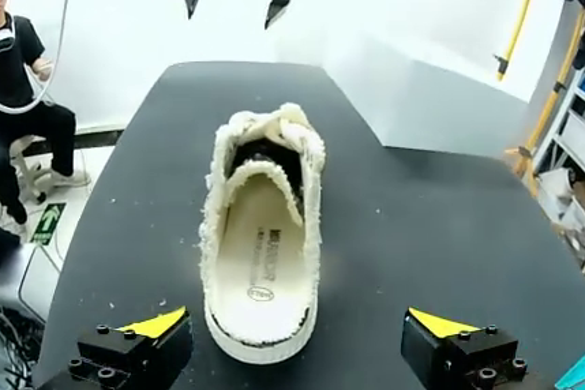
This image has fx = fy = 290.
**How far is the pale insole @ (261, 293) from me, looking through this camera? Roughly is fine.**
around 18 cm

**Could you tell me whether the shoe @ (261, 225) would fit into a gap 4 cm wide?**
no

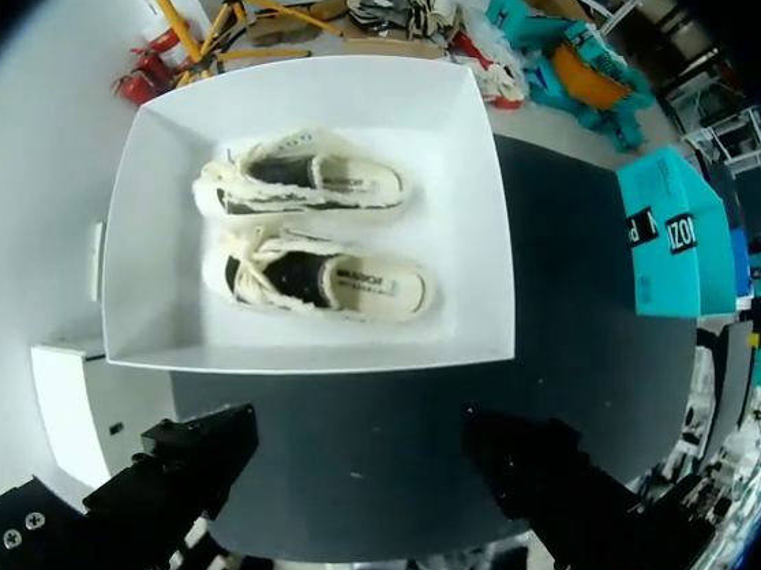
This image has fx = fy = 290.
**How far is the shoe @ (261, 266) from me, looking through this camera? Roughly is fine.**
around 27 cm

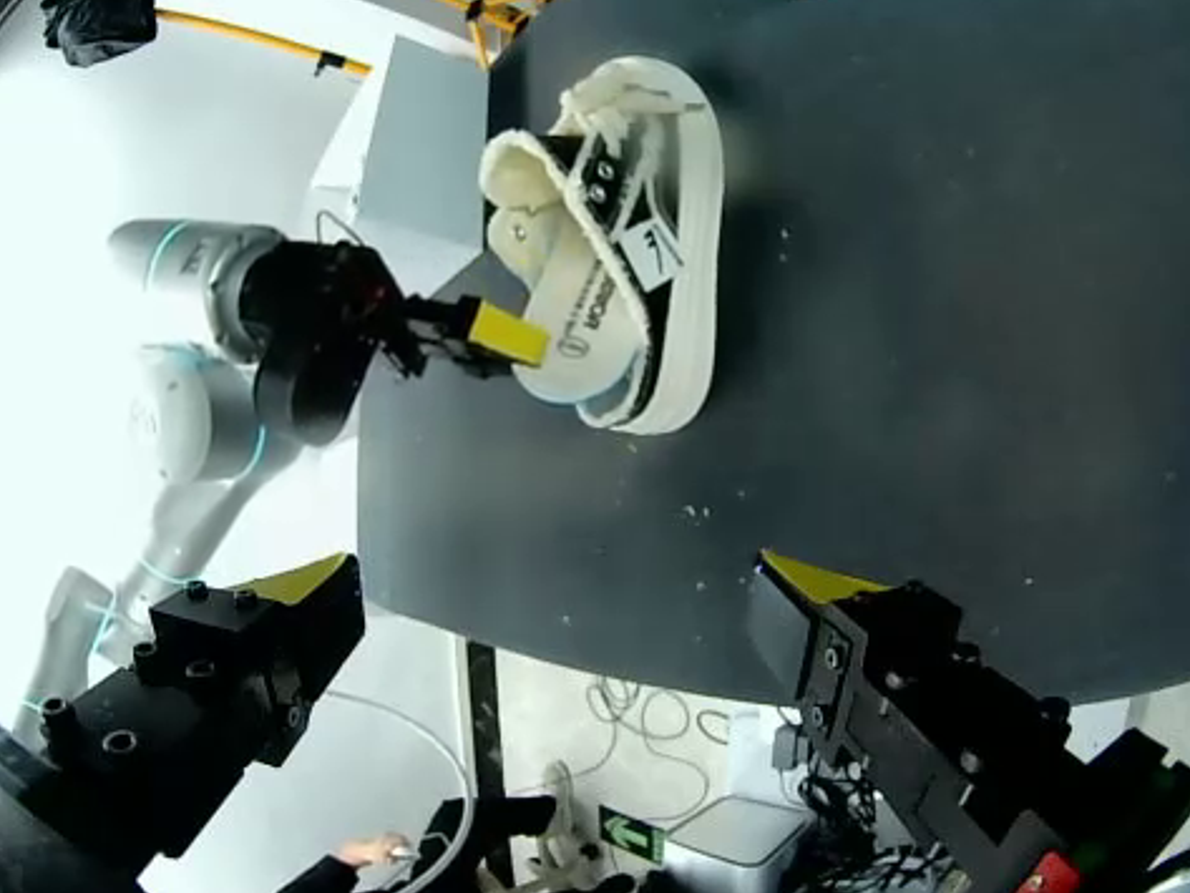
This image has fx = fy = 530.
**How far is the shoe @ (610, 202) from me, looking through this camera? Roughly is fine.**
around 26 cm

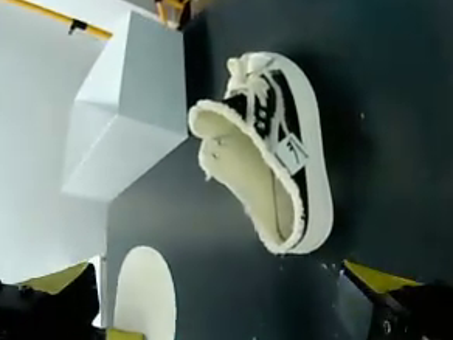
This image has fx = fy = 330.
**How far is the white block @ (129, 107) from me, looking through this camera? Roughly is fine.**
around 53 cm

